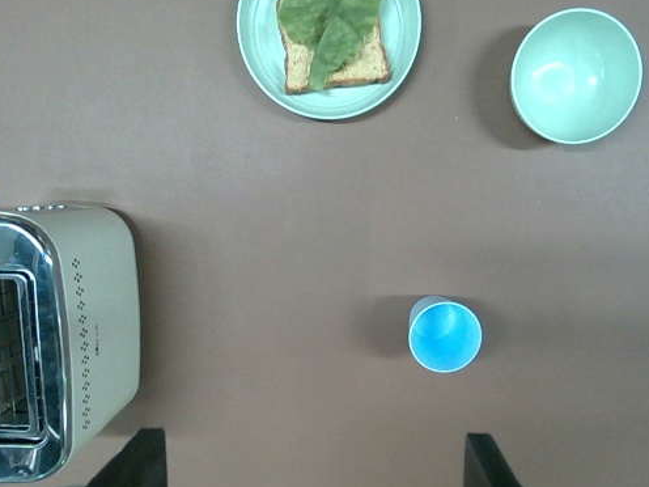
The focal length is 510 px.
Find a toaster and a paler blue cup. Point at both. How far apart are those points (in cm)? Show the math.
Toaster: at (39, 275), depth ~ 43.4 cm
Paler blue cup: at (444, 329), depth ~ 59.5 cm
Difference in the image plane ~ 38.4 cm
Depth difference = 59.5 - 43.4 = 16.1 cm
Straight-line distance = sqrt(difference in the image plane**2 + depth difference**2) = sqrt(38.4**2 + 16.1**2) = 41.6 cm
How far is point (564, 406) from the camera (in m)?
0.634
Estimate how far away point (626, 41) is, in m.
0.524
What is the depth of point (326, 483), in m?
0.654
